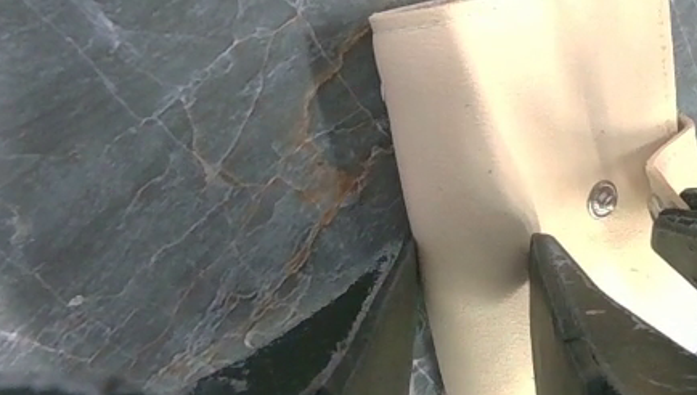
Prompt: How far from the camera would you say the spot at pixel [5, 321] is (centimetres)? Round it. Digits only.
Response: 13

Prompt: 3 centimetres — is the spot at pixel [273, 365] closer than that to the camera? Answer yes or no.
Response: No.

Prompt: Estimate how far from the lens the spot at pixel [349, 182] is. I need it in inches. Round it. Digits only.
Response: 6

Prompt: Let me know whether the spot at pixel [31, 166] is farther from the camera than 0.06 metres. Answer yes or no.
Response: Yes.

